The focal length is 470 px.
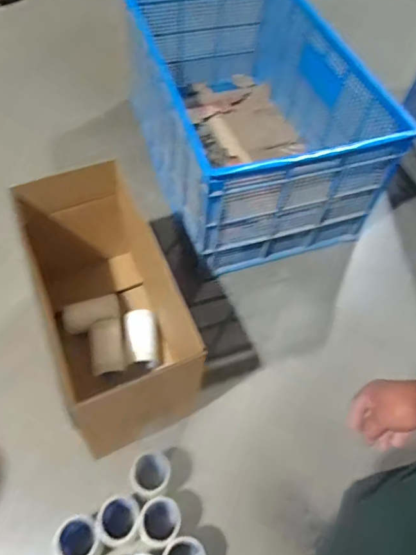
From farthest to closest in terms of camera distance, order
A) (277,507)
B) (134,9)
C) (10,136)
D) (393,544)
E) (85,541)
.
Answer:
(10,136)
(134,9)
(277,507)
(85,541)
(393,544)

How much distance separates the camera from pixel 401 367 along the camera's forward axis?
1738 millimetres

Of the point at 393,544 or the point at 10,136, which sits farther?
the point at 10,136

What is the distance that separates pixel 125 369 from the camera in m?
1.373

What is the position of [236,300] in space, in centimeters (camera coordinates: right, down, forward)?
(9.8, 6.7, 162.3)

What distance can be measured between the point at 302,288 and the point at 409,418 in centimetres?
114.6

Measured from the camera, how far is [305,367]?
1657mm

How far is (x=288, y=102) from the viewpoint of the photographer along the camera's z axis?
6.451ft

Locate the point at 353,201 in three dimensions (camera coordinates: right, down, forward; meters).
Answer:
(0.489, -0.261, 1.552)

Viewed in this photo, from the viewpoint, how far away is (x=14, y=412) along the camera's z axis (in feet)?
4.679

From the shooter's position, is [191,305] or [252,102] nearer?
[191,305]

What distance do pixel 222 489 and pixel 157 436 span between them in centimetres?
21.0

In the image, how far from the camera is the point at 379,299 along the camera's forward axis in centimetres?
179.0

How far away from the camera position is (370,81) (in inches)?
57.48

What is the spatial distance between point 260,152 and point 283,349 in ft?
2.599

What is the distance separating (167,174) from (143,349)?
67.5 centimetres

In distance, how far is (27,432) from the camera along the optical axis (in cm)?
141.1

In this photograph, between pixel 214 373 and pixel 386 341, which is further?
pixel 386 341

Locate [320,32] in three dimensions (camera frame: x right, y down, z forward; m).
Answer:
(0.424, -0.918, 1.626)

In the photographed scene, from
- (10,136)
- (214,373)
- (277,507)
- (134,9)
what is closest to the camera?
(277,507)

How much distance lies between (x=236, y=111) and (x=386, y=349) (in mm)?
1115

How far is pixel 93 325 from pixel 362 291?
3.235 feet

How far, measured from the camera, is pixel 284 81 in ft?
6.501
